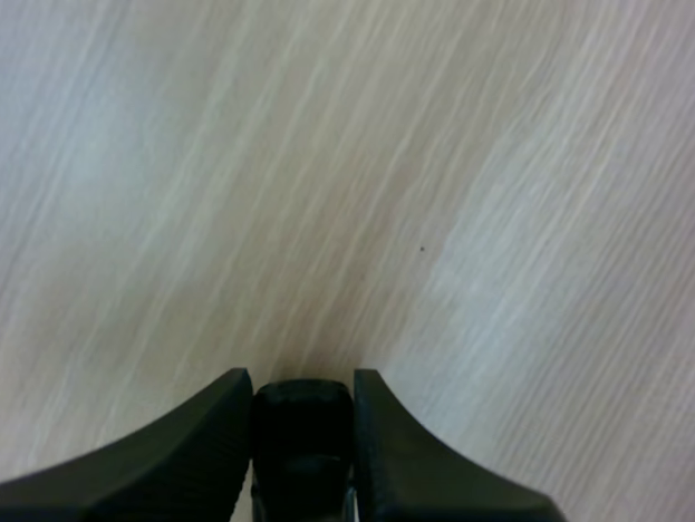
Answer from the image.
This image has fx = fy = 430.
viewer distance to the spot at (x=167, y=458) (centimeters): 7
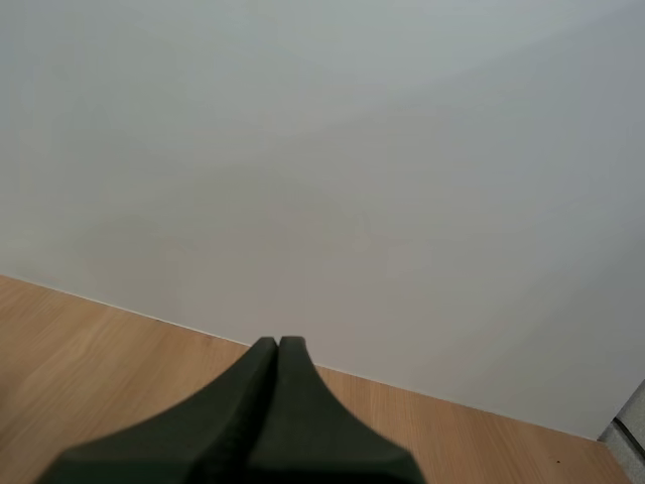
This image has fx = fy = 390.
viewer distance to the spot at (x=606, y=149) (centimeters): 38
